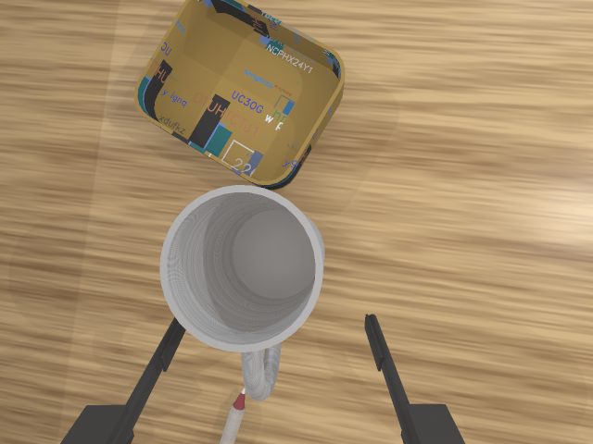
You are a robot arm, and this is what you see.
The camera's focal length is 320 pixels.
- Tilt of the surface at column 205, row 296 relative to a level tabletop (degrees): 90 degrees
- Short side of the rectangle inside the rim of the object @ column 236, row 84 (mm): 95 millimetres
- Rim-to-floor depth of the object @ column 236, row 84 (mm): 21 millimetres
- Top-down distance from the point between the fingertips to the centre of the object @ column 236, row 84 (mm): 150 millimetres
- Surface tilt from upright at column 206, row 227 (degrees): 0 degrees
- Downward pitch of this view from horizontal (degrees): 84 degrees
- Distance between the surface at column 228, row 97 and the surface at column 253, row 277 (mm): 131 millimetres
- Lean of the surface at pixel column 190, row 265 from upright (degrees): 0 degrees
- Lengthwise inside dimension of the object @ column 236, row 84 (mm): 118 millimetres
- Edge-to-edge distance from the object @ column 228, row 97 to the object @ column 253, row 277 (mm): 11 millimetres
